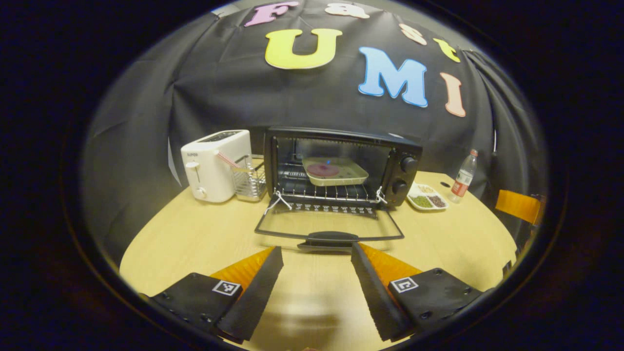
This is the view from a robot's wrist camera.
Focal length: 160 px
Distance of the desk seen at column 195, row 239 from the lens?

24.2 cm

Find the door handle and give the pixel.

column 330, row 237

